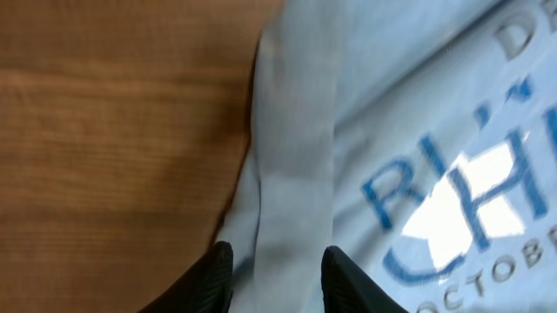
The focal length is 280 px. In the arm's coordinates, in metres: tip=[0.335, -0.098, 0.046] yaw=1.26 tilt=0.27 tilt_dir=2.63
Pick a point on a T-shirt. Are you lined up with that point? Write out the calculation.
T-shirt: pixel (399, 170)
Where the gripper would land: (272, 207)
Offset right in the image ~ 0.066 m
Offset up in the image ~ 0.018 m
Image right, in the arm's axes = (cos(yaw), sin(yaw)) = (cos(1.26), sin(1.26)) = (0.306, 0.952)
Image up, in the arm's axes = (-sin(yaw), cos(yaw)) = (-0.952, 0.306)
Move = offset right * image right + offset up * image up = 0.066 * (0.306, 0.952) + 0.018 * (-0.952, 0.306) = (0.003, 0.068) m
Target = tip + move = (0.335, -0.098) + (0.003, 0.068) = (0.338, -0.030) m
Length of the move = sqrt(0.003**2 + 0.068**2) = 0.068 m
Lined up (within 0.02 m)? 0.068 >= 0.02, so no
